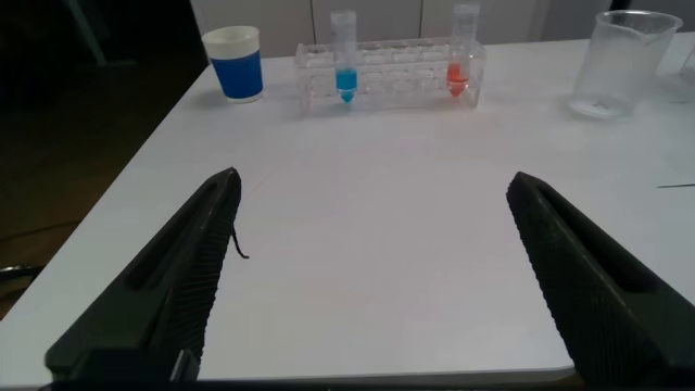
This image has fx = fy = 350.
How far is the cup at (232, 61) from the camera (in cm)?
49.0
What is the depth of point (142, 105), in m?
2.35
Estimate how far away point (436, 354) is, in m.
0.22
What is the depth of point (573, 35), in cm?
115.8
